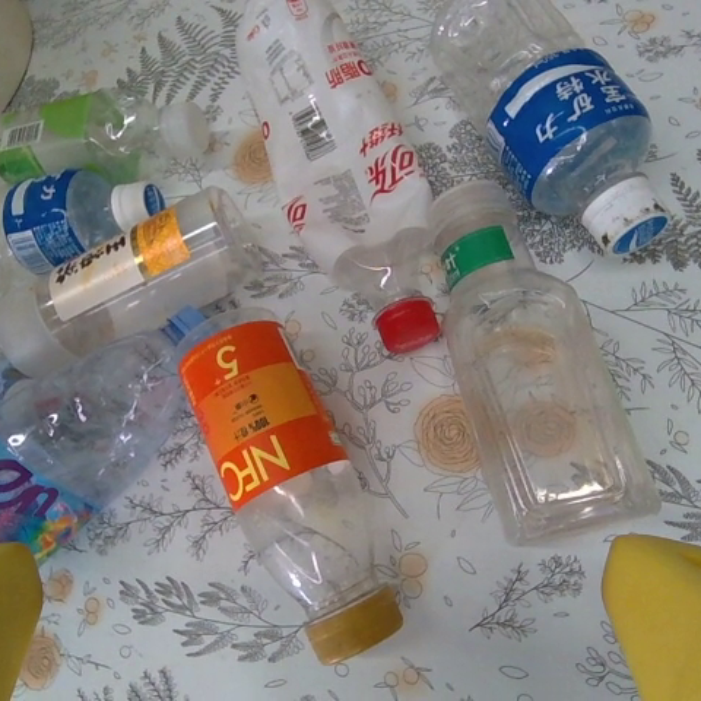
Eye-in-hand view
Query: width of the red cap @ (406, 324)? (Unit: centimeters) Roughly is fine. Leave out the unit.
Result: 3
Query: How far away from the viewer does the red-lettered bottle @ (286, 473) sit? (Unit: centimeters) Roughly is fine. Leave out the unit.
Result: 24
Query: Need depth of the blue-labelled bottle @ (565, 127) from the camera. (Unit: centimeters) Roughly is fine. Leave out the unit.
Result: 25
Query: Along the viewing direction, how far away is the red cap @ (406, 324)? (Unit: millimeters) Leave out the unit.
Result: 278
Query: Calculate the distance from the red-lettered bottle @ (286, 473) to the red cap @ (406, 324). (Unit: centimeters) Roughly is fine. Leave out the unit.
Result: 9
